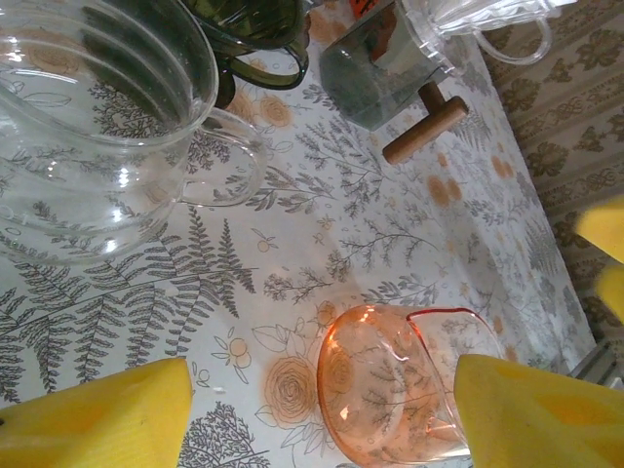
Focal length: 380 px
Question: Identify whether the end effector should move up or down in the wrist image to point at the wooden handle @ (445, 114).
Answer: Up

Question: left or right of the gripper, the wooden handle @ (445, 114)?
Answer: Right

Question: Estimate how much forward motion is left before the fingertips draw level with the wooden handle @ (445, 114).
Answer: ~25.4 centimeters

